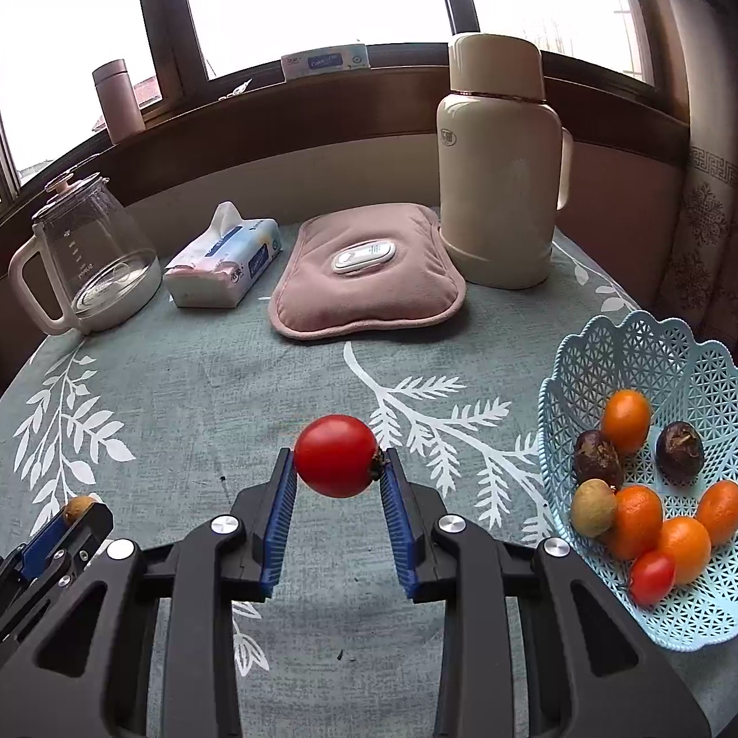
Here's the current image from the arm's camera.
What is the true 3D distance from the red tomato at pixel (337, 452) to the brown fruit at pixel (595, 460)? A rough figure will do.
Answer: about 6 inches
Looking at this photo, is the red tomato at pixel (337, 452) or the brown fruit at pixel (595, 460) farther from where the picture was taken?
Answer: the brown fruit
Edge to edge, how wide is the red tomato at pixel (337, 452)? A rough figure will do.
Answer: about 1 inch
